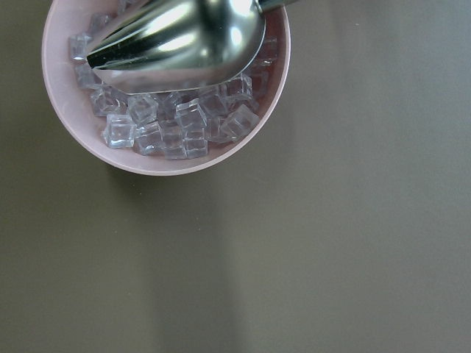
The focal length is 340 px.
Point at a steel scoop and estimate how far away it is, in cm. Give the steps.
Location: (165, 45)
Edges: (88, 46), (260, 46)
Apparent size = 260 − 88 = 172 px
Actual size ≈ 14.9 cm
Depth = focal length × actual size / apparent size = 340 × 14.9 / 172 = 29.5 cm
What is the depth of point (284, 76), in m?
0.269
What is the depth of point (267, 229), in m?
0.361
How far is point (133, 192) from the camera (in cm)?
37.1
